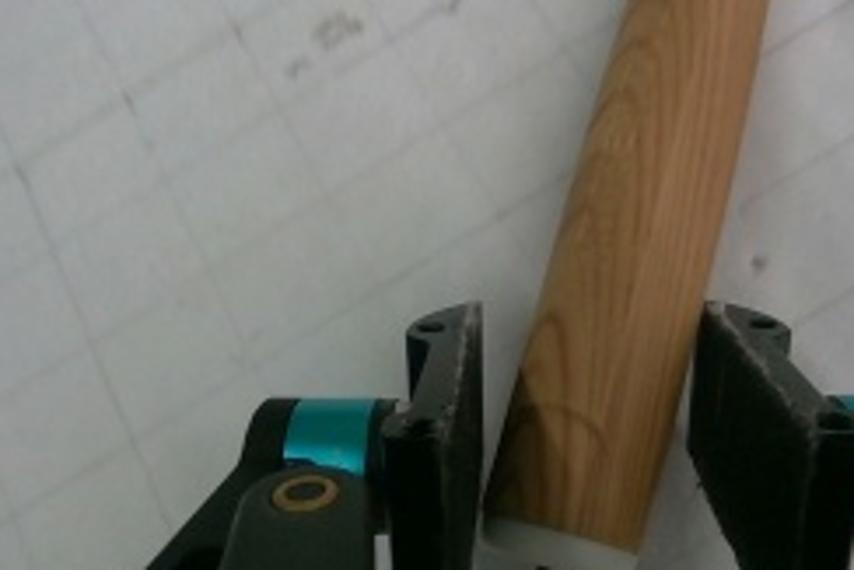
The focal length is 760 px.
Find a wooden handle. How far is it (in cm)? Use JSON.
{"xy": [589, 417], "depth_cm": 8.1}
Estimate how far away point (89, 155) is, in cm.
13.8
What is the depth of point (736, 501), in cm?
8.2
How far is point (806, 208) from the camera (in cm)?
11.6
